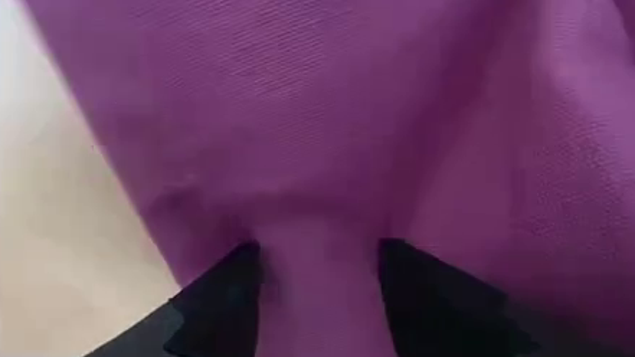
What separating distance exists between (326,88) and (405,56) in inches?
0.72

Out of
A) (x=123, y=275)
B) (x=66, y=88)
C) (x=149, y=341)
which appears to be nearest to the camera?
(x=149, y=341)

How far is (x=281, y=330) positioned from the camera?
116 mm

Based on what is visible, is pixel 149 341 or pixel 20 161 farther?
pixel 20 161

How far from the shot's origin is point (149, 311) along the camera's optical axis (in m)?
0.122

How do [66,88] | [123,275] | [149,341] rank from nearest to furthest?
[149,341] < [66,88] < [123,275]

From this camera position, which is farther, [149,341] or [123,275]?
[123,275]

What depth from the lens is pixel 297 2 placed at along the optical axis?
9.5cm

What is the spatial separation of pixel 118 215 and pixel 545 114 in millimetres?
101

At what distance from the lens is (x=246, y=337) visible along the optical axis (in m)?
0.084

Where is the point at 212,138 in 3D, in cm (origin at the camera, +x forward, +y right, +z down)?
(10.1, -2.3, -0.9)

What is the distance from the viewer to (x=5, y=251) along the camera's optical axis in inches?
4.35

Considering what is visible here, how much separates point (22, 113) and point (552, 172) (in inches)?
4.66

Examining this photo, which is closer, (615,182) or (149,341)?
(149,341)

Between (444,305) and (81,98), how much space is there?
0.083 metres

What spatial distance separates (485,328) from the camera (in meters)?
0.066

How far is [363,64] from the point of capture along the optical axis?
101 mm

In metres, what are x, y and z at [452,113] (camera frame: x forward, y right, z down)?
(0.108, 0.030, -0.015)

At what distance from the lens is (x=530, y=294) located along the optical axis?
0.108 meters

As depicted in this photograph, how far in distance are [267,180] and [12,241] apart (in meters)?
0.066

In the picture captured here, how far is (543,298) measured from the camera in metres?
0.108

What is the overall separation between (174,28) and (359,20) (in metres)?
0.038

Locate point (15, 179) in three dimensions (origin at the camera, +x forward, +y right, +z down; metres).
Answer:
(0.106, -0.072, 0.000)
